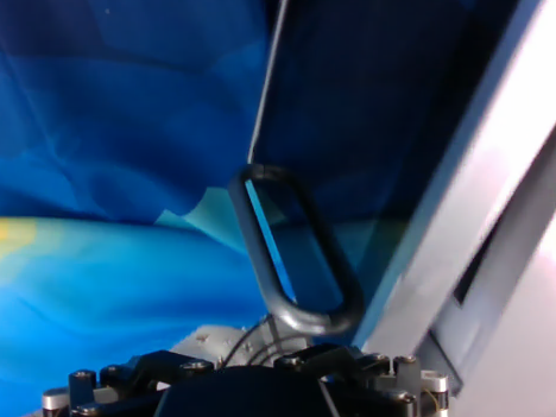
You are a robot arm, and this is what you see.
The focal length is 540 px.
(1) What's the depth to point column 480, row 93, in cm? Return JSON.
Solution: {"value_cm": 19.0}
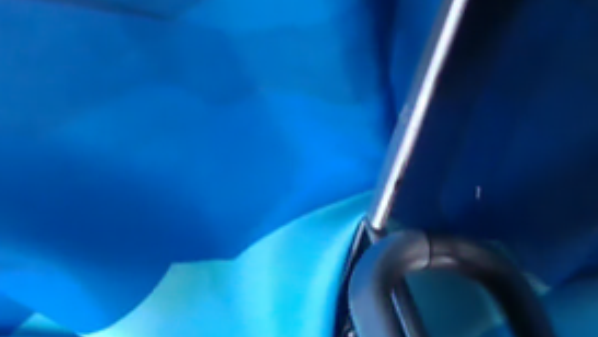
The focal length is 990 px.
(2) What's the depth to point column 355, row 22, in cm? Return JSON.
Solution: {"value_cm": 32.7}
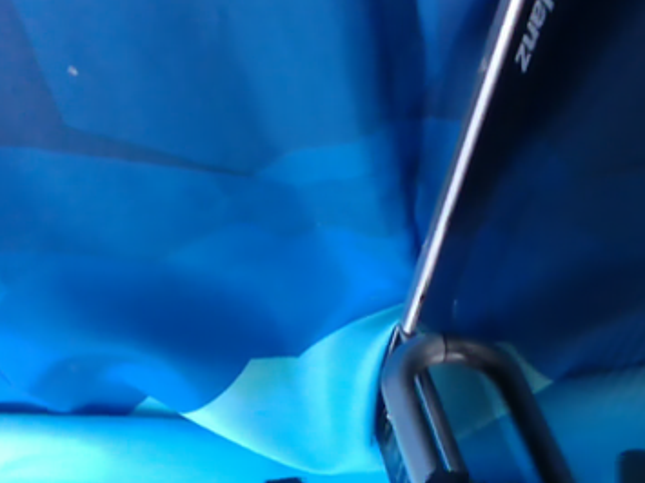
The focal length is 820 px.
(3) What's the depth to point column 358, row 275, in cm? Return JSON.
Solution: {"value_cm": 40.3}
